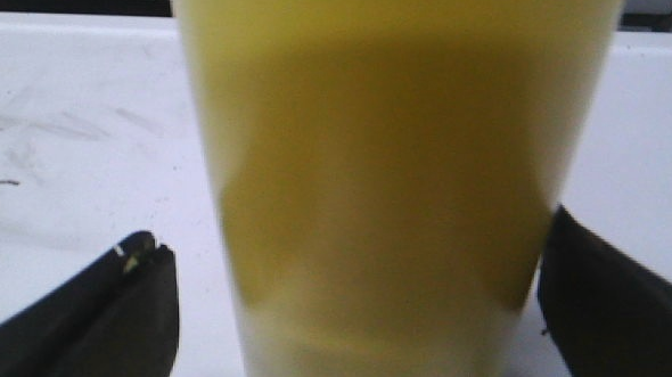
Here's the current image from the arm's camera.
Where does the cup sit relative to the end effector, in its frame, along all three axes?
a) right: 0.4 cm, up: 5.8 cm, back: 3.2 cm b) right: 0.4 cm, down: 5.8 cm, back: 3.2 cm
a
